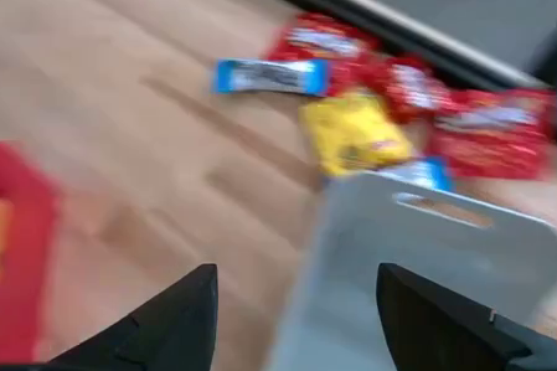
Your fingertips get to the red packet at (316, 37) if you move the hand 3 cm to the right, 7 cm up and 29 cm forward.
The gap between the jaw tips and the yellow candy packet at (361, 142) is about 23 cm.
